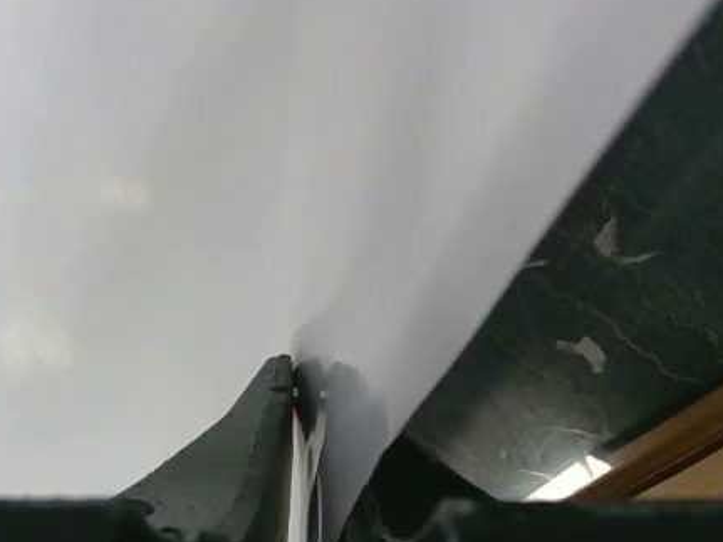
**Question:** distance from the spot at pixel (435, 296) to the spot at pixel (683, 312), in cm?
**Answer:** Roughly 5.2 centimeters.

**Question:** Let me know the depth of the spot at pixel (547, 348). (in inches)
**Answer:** Roughly 6.5 inches.

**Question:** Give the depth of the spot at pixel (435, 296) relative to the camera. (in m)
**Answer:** Roughly 0.172 meters.

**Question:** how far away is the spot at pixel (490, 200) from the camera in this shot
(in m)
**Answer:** Roughly 0.161 meters.

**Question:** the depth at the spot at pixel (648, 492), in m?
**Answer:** Roughly 0.143 meters.

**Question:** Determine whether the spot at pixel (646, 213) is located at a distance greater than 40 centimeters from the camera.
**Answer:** No.

